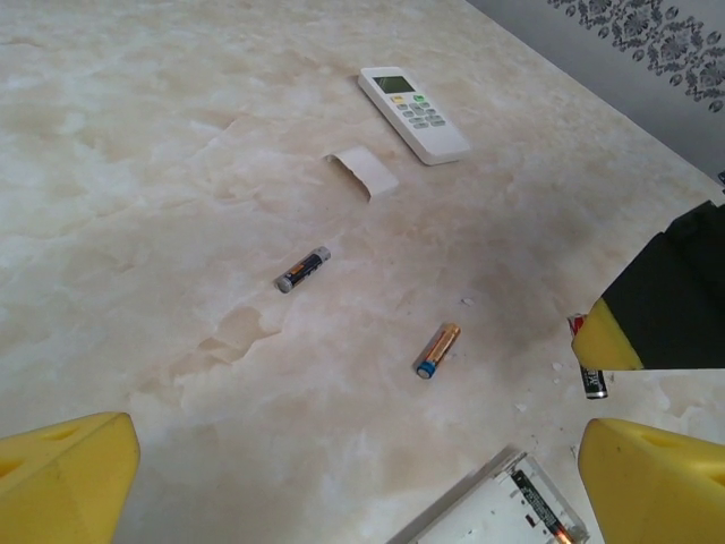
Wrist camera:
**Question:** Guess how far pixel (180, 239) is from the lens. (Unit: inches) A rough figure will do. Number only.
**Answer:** 11

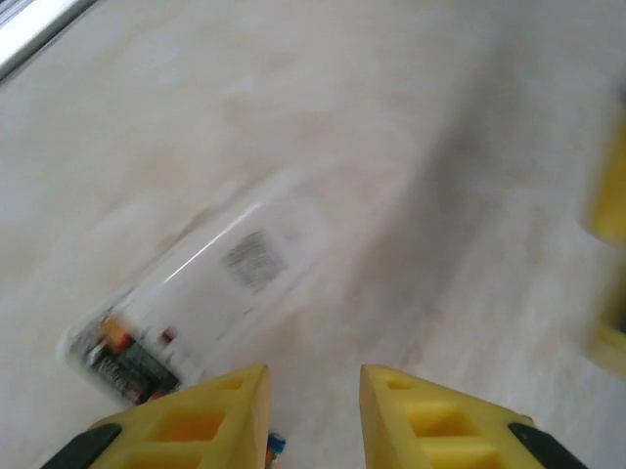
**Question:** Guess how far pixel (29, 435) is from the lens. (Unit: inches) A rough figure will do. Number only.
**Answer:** 6

